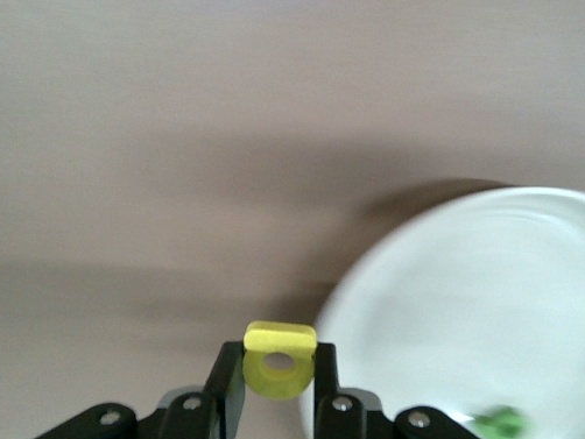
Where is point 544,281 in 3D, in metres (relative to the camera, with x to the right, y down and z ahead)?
(0.135, 0.033, 0.236)

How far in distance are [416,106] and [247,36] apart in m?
0.082

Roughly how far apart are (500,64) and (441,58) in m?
0.029

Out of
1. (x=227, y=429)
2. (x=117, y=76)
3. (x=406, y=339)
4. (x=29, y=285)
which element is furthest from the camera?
(x=406, y=339)

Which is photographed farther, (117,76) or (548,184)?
(548,184)

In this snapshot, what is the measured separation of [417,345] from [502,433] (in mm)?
83

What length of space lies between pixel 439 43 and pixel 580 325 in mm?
176

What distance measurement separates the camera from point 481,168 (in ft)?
0.710

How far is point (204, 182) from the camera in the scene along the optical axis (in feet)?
0.676

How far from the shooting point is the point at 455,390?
25.3cm

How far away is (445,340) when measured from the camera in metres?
0.242

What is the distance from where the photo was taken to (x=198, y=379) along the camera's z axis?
238 millimetres

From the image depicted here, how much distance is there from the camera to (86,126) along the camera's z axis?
0.636ft

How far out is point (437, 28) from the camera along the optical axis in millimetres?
194

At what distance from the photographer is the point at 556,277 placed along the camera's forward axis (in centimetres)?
23.6

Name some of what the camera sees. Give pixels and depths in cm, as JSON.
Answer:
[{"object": "yellow looped letter", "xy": [279, 363], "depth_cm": 15.9}]

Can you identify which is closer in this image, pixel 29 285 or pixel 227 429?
pixel 227 429

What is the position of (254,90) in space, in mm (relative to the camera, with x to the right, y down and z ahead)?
(-16, -56, 195)
